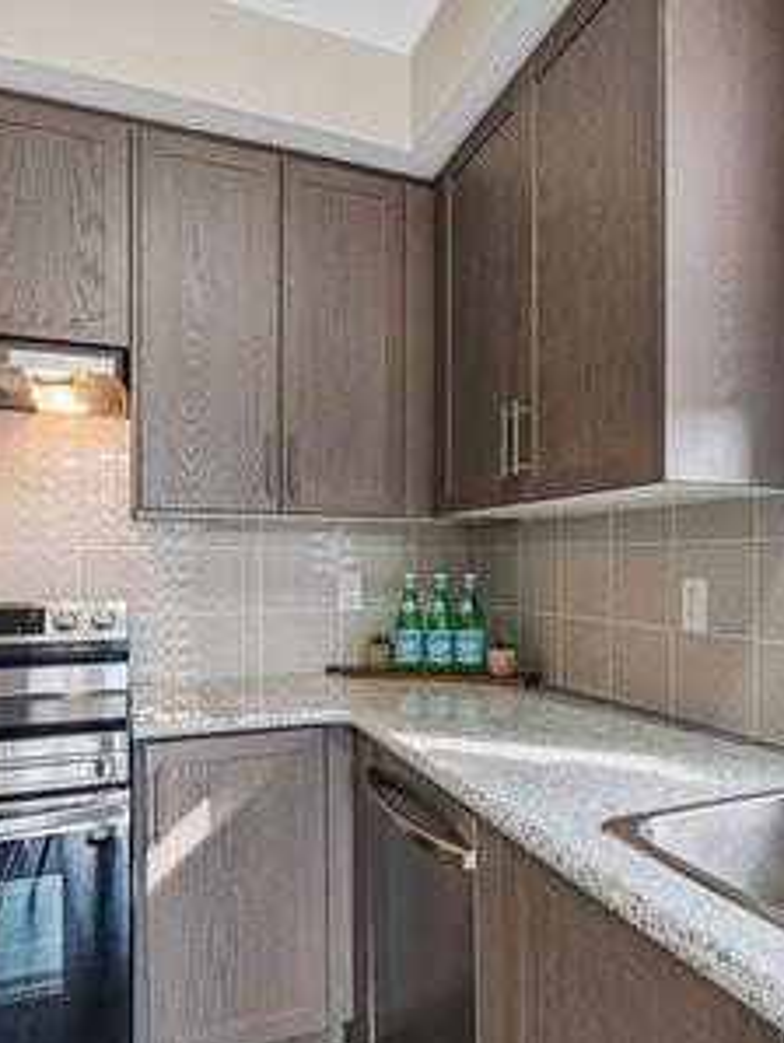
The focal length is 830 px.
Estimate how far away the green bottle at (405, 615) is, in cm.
239.6
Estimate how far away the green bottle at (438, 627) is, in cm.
237.9
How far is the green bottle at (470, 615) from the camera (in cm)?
238.5
